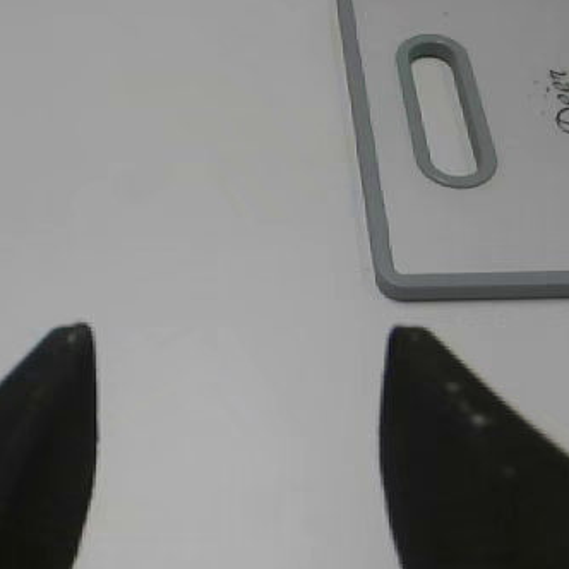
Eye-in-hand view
In the left-right direction, the board at 372,156 is displaced from the claw by 7.4 centimeters right.
The board at 372,156 has a depth from the camera of 43.4 centimeters.
